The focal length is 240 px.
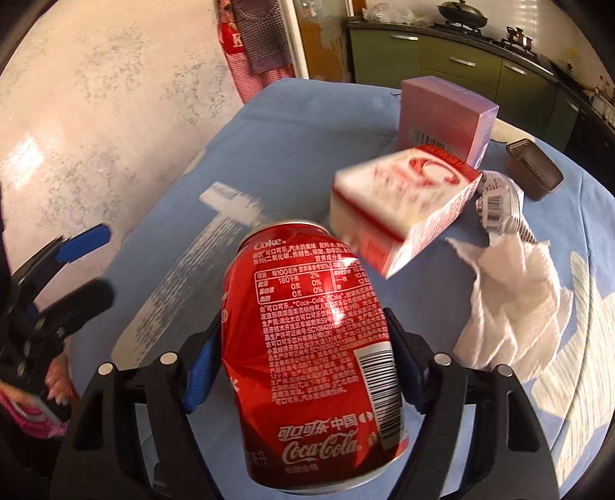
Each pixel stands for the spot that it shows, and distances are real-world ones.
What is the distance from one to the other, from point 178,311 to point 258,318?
0.114 m

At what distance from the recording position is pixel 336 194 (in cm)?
12.4

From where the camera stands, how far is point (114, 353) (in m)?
0.147

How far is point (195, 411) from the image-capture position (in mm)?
117

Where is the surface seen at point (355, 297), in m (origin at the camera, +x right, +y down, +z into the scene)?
(0.020, 0.017, 0.088)

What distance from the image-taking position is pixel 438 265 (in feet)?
0.461

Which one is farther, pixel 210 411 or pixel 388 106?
pixel 388 106

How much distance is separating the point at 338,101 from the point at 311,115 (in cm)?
4.5

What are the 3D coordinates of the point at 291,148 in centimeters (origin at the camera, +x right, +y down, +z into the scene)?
(-1.3, -11.2, 23.8)

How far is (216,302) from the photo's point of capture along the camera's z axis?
0.158m

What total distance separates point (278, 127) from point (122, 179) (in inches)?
24.75

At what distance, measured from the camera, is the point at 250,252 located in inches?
3.76

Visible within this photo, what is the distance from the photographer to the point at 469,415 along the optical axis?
0.283 ft

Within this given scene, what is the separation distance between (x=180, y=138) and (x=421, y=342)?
3.034 feet

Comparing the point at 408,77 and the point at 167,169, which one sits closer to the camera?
the point at 167,169

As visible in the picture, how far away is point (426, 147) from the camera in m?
0.147

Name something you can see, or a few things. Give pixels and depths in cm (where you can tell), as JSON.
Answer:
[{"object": "barcoded wrapper", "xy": [496, 203], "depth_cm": 12.6}, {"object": "pink box", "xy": [441, 107], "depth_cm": 13.7}, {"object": "dented red cola can", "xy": [307, 346], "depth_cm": 7.6}, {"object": "small brown tray", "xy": [534, 169]}, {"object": "red-and-white carton", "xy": [404, 203], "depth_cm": 10.8}, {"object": "crumpled white tissue", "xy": [511, 300]}]

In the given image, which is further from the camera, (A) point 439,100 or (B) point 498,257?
(A) point 439,100
